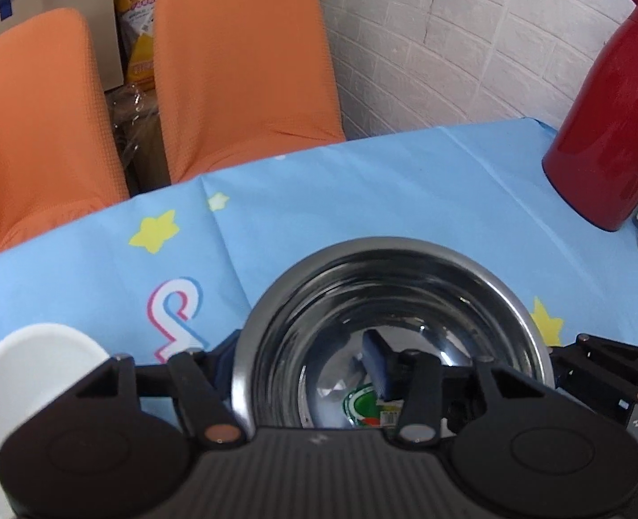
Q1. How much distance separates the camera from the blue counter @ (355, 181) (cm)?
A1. 25.9 cm

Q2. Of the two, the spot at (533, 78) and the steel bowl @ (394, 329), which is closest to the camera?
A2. the steel bowl @ (394, 329)

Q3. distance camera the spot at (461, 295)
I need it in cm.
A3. 14.9 cm

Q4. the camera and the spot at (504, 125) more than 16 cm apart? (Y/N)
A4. Y

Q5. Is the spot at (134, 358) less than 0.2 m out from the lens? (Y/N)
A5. Y

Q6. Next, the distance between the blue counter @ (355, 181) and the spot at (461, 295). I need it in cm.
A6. 14.2 cm

